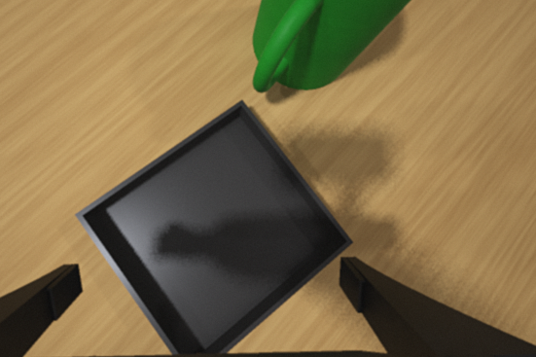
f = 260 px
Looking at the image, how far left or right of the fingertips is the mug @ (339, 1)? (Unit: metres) 0.056 m right
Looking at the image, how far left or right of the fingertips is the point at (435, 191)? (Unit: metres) 0.158 m right
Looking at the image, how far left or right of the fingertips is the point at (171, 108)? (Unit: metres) 0.034 m left
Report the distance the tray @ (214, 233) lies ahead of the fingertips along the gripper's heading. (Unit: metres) 0.068 m
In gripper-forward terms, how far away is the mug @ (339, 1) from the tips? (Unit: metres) 0.038 m
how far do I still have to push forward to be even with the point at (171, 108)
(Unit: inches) 3.8 in
